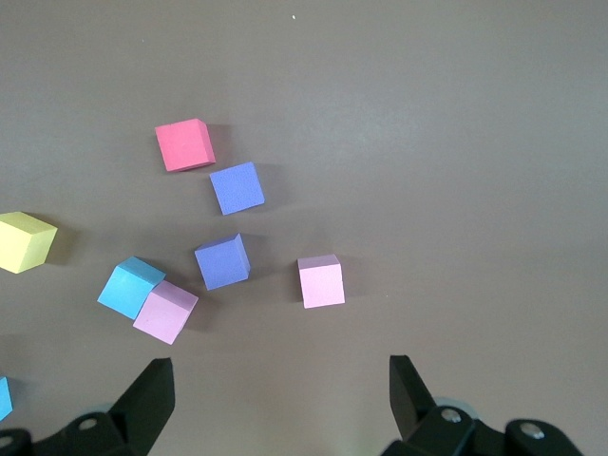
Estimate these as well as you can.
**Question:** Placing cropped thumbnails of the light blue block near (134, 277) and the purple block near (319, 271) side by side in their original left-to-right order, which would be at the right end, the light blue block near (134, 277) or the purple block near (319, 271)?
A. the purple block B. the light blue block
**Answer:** A.

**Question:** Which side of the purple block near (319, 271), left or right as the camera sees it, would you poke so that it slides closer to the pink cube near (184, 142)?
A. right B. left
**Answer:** A.

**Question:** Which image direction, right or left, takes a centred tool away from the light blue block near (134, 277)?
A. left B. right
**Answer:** B.

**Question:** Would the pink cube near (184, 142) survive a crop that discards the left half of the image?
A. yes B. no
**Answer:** B.

